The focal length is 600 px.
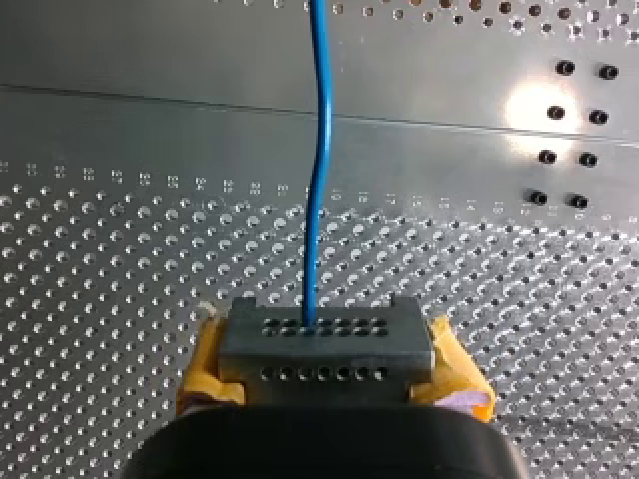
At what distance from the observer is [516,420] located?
496mm

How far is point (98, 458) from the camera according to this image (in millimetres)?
501

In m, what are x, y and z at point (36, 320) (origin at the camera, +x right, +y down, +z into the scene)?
(-0.220, 0.063, 0.466)

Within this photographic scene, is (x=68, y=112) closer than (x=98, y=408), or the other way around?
(x=68, y=112)

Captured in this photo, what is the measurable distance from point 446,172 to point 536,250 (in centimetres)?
9.3

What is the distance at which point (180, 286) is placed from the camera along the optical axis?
0.459m

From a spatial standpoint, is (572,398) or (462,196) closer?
(462,196)

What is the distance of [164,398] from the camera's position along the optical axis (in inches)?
19.12

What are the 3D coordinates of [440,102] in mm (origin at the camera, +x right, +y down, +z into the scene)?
(84, -95, 424)

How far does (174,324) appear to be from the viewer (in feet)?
1.534

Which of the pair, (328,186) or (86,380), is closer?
(328,186)

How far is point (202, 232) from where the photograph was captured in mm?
448

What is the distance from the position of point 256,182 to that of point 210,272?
7.8 centimetres

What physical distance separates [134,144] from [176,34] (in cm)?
8.1

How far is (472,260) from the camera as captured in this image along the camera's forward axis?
45.6cm

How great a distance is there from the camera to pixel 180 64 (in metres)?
0.414

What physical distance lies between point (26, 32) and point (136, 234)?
15.3cm
